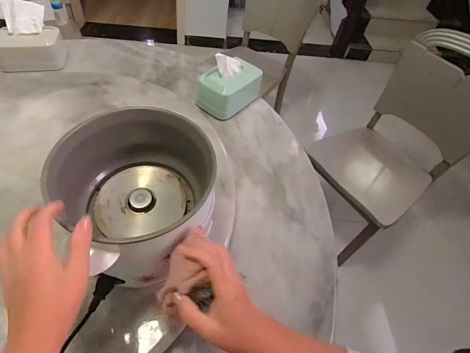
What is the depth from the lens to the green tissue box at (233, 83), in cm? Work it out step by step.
Edge pixels: (246, 61), (210, 115)
Real size parallel to the image plane ≈ 18.4 cm
Apparent size = √((246 − 210)² + (115 − 61)²) = 65 px
Focal length ≈ 290 px
Depth = focal length × real size / apparent size = 290 × 18.4 / 65 = 82.1 cm
